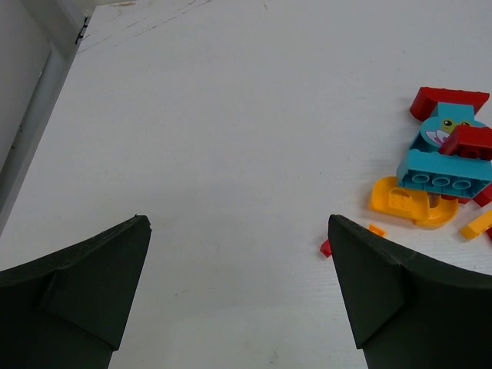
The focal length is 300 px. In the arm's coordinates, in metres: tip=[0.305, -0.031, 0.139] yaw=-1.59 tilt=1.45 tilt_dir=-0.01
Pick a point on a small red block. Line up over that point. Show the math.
Small red block: pixel (324, 250)
Where the gripper would land: (258, 287)
Error right in the image ≈ 0.058 m
Error up in the image ≈ 0.026 m
Image right, in the arm's axes = (cos(yaw), sin(yaw)) = (cos(-1.59), sin(-1.59)) = (-0.019, -1.000)
Image up, in the arm's axes = (-sin(yaw), cos(yaw)) = (1.000, -0.019)
Move = error right · image right + error up · image up = 0.058 · (-0.019, -1.000) + 0.026 · (1.000, -0.019) = (0.025, -0.058) m
New position = tip + move = (0.305, -0.031) + (0.025, -0.058) = (0.330, -0.089) m
Length of the move = √(0.025² + (-0.058)²) = 0.063 m
Lined up before the move (within 0.02 m)? 0.063 ≥ 0.02, so no
